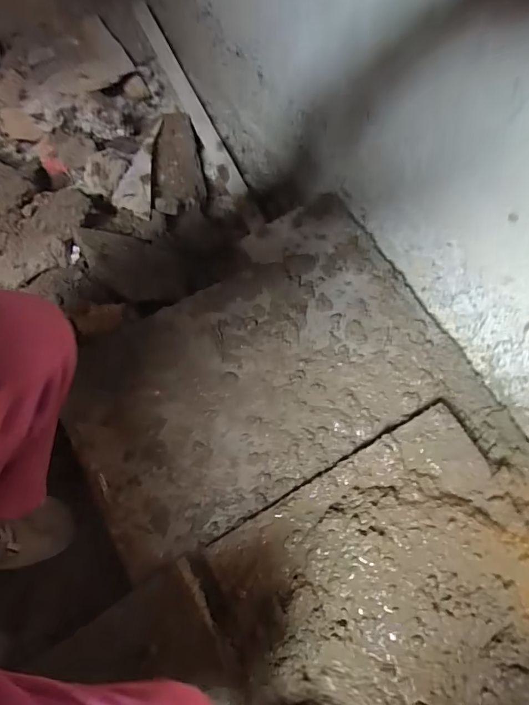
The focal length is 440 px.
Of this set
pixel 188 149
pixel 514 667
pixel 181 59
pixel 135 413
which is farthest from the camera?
pixel 181 59

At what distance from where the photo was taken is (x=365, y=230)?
2.612 ft

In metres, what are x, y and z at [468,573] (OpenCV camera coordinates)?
(0.250, 0.271, 0.535)

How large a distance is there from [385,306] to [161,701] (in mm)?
600

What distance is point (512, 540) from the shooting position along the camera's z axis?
1.824ft

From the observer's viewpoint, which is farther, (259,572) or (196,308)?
(196,308)

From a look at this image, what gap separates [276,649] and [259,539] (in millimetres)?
125

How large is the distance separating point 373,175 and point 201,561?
0.654 meters

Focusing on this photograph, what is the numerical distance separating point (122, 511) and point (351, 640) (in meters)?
0.349

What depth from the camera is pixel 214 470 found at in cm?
65.1

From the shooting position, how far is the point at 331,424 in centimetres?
66.3

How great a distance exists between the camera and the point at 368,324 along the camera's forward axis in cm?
72.2

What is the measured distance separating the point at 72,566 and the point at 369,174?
0.833 meters

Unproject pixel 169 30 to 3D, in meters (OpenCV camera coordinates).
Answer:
(-0.308, -1.050, 1.423)

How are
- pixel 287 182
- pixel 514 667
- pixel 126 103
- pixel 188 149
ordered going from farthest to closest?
pixel 126 103 > pixel 188 149 > pixel 287 182 > pixel 514 667

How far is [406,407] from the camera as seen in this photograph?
665 millimetres

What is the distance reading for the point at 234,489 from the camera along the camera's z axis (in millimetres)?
640

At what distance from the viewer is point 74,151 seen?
1.090 meters

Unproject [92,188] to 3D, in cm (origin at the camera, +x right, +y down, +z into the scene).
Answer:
(-40.4, -38.6, 102.5)

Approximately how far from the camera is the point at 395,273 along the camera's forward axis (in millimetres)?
753

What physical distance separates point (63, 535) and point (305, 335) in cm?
48.4

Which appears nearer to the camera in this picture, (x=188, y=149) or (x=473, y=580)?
(x=473, y=580)
